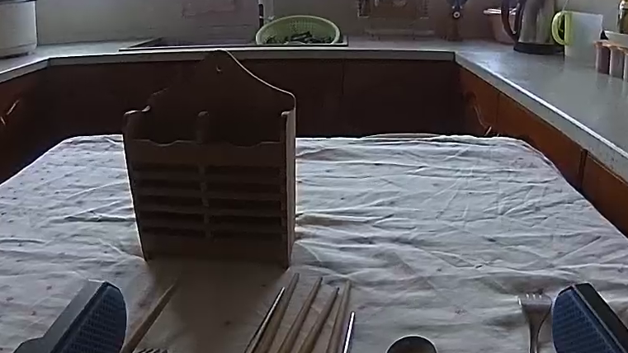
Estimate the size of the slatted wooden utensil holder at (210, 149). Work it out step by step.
Real span ≈ 18.7 cm
Opposite edges: (209, 54), (209, 257)
Span in pixels = 257 - 54 = 203 px
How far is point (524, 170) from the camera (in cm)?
67.9
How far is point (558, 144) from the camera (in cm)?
82.6
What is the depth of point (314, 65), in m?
1.598
